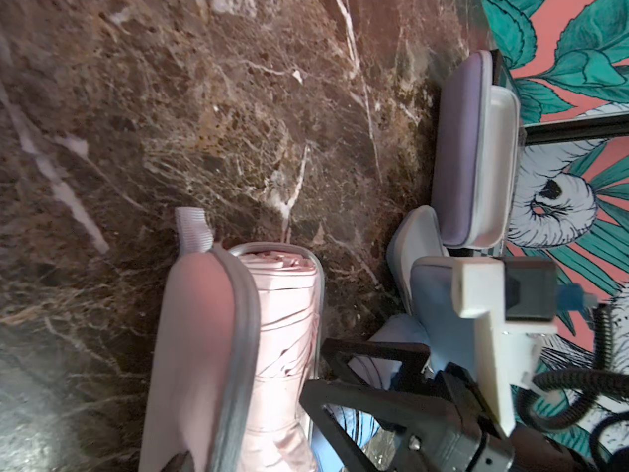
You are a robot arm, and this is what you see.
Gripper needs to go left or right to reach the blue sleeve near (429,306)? From what I can see, right.
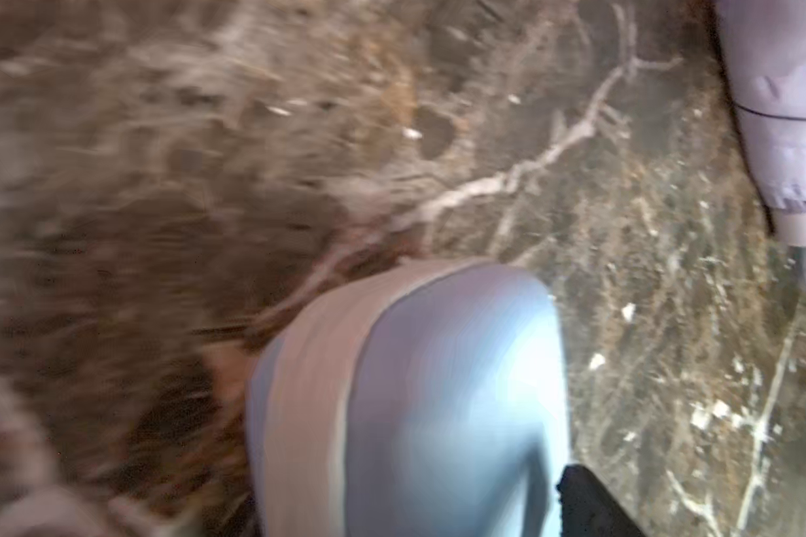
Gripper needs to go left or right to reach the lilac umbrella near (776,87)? From what I can see, right.
